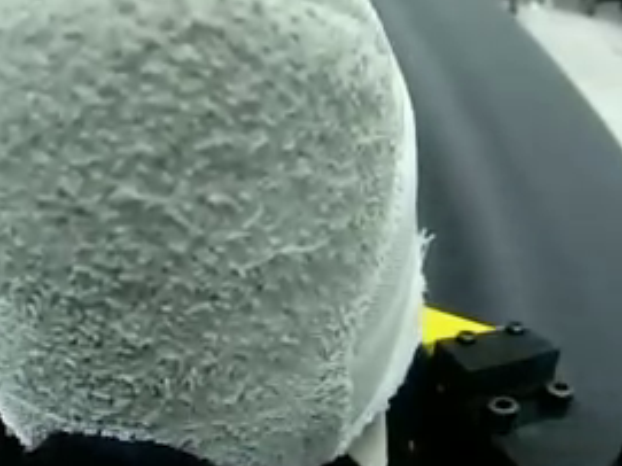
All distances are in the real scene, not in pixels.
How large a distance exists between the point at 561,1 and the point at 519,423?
3.29 m

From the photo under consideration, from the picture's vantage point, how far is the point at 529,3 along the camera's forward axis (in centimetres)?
243.3

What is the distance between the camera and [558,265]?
0.16 metres

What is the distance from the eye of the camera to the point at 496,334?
0.09 m

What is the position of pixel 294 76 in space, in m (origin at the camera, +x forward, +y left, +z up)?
(0.048, 0.001, 0.016)

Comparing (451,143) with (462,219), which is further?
(451,143)

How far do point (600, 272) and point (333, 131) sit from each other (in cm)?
15.7

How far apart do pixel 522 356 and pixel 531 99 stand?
0.657 ft

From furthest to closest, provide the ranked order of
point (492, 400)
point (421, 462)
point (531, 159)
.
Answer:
point (531, 159)
point (421, 462)
point (492, 400)

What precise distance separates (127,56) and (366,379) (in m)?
0.06

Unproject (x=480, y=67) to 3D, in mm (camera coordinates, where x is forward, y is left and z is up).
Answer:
(259, -102, 89)

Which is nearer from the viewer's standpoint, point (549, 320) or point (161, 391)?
point (161, 391)

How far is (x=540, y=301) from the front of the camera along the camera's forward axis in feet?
0.50

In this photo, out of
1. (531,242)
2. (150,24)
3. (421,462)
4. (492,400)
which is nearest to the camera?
(150,24)

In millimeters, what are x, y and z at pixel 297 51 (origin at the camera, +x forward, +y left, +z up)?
(47, 1, 18)

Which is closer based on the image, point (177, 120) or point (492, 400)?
point (177, 120)

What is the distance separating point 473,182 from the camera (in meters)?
0.19

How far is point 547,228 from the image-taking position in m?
0.18

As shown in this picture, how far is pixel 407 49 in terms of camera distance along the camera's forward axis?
26.4 cm

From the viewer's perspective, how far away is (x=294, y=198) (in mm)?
54

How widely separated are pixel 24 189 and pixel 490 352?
80 millimetres

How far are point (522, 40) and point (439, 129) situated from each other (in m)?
0.14

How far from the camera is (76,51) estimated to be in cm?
3.9
